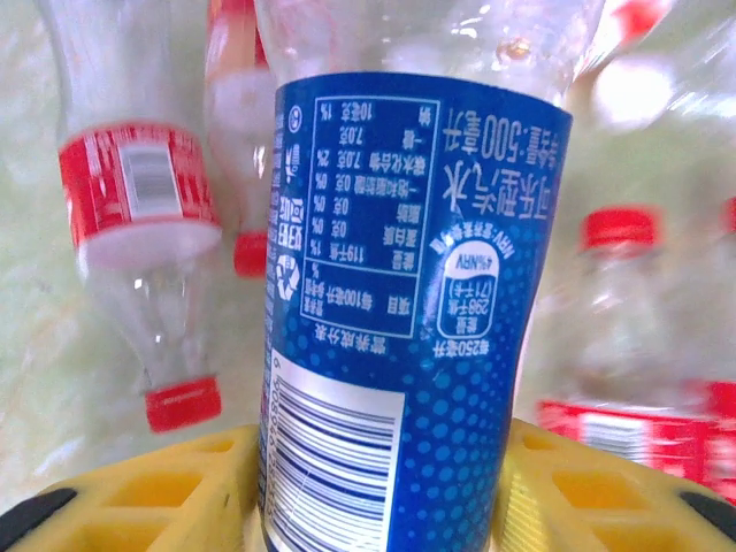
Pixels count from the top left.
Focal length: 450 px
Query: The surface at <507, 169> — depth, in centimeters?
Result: About 6.0 centimeters
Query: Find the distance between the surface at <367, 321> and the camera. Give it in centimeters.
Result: About 6.1 centimeters
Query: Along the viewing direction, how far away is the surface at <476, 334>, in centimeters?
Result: About 6.2 centimeters
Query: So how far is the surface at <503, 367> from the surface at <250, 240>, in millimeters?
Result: About 151 millimeters
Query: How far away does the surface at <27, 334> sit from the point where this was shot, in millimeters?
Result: About 237 millimeters
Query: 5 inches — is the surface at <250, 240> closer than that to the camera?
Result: Nope
